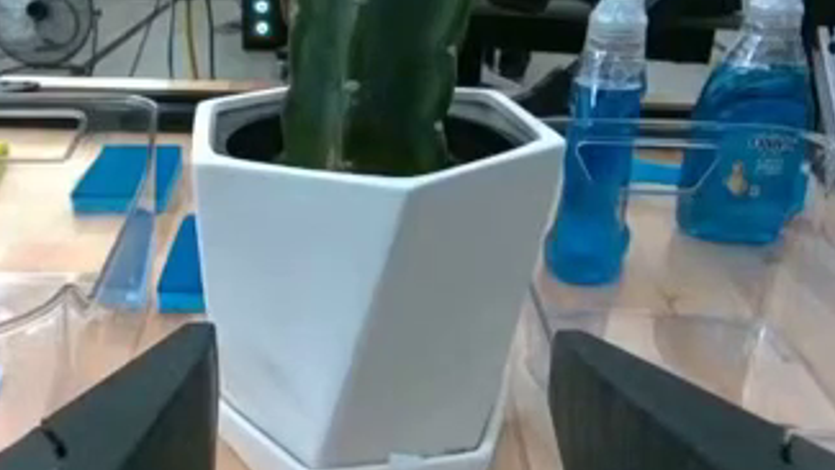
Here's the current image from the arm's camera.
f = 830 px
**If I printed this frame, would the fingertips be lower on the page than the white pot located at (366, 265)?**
Yes.

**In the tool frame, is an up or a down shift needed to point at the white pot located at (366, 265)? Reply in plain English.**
In the tool frame, pointing straight at the white pot located at (366, 265) requires the gripper to move down.

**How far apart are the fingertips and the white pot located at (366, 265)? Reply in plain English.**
Distance from the claw tips to the white pot located at (366, 265) is estimated at 16 cm.

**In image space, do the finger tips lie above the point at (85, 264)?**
No.

